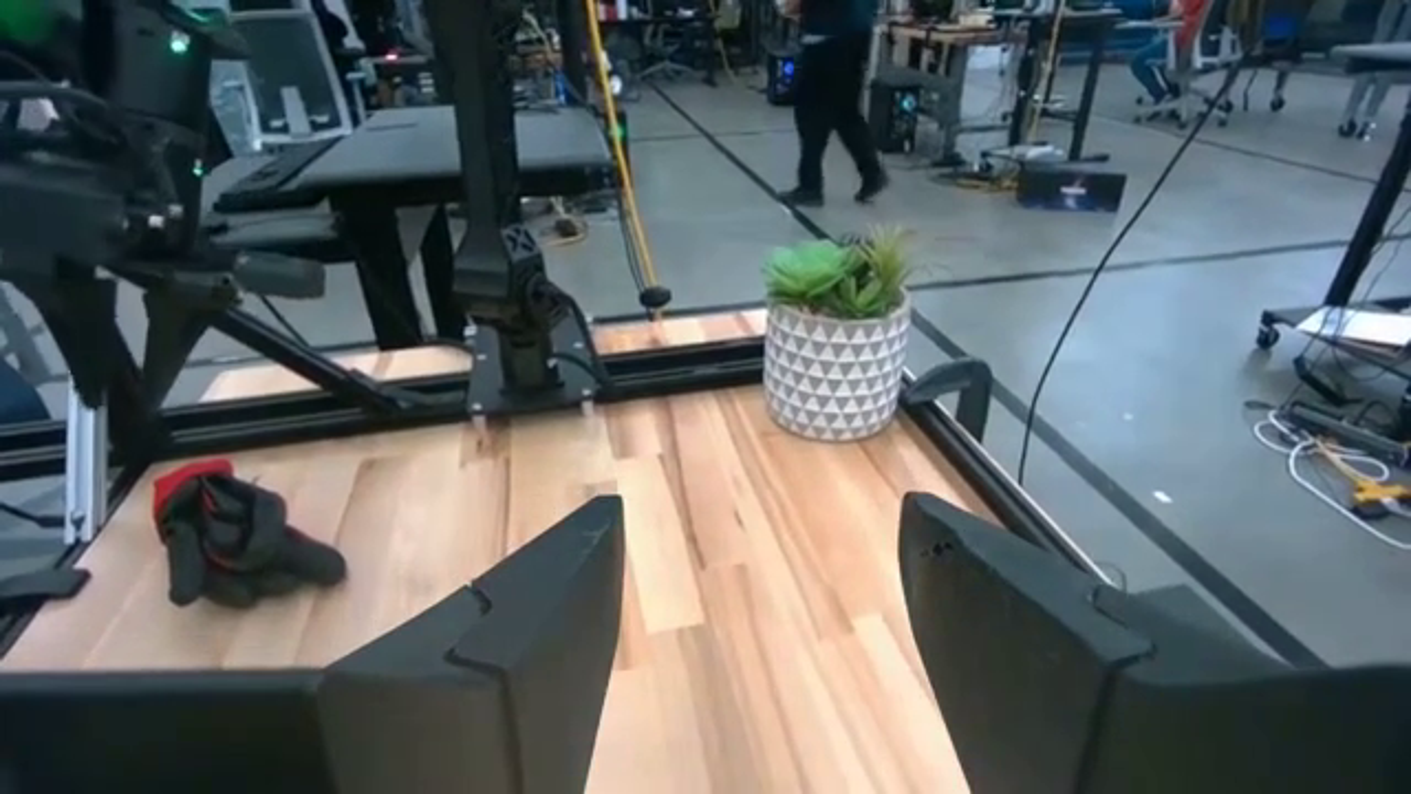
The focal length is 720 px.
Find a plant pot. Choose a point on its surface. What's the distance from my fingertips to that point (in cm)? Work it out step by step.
Where the fingertips would meet: pixel (769, 524), depth ~ 10.9 cm
Plant pot: pixel (834, 360), depth ~ 62.6 cm
Forward = object depth - fingertip depth = 62.6 - 10.9 = 51.7 cm
Right of the fingertips ~ 10.8 cm
Down from the fingertips ~ -5.5 cm
Straight-line distance = sqrt(forward**2 + right**2 + down**2) = sqrt(51.7**2 + 10.8**2 + (-5.5)**2) = 53.1 cm
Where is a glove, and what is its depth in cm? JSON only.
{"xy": [243, 559], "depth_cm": 50.6}
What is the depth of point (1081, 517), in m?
1.85
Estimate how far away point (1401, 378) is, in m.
2.21
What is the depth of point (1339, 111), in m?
5.76
